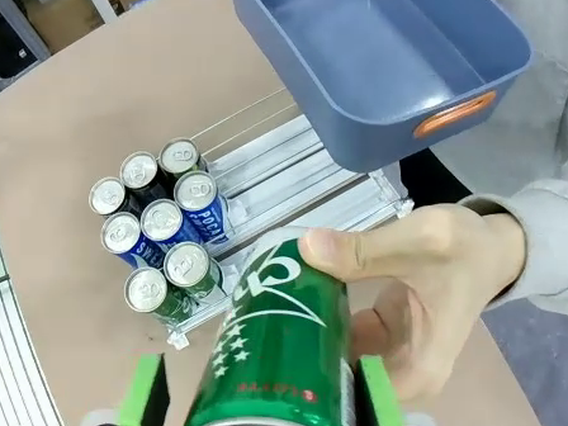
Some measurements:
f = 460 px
The 3D distance between the surface at (377, 216) and the green can seen at (279, 372) comes to 21.6 in.
In this image, the depth of the surface at (252, 131) is roughly 28.0 in.
Looking at the green can seen at (279, 372) and the surface at (543, 1), the camera sits closer to the green can seen at (279, 372).
Measured from the camera, the surface at (512, 167) is 22.2 in away.
